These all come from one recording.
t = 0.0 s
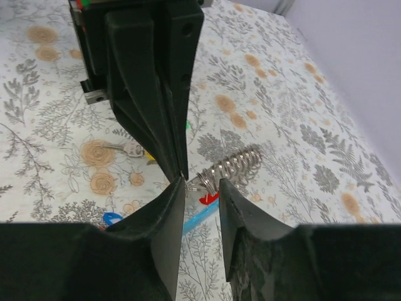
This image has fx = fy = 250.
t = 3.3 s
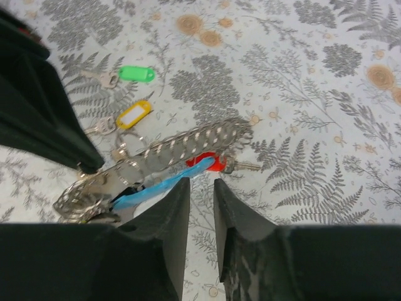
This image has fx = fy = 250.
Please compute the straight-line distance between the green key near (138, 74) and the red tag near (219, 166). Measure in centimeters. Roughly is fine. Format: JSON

{"estimate_cm": 17}

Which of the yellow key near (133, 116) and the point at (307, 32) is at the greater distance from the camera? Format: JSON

{"estimate": "point at (307, 32)"}

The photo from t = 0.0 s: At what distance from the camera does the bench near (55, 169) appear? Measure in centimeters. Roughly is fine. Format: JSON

{"estimate_cm": 27}

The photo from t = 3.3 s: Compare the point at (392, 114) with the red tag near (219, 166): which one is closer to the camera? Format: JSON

{"estimate": "red tag near (219, 166)"}

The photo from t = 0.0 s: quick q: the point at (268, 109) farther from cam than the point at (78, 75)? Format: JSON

{"estimate": true}

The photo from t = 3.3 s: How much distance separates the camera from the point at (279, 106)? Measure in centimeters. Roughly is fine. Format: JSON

{"estimate_cm": 32}

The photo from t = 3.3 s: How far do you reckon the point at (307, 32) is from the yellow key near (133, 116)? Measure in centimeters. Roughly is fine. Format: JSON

{"estimate_cm": 29}

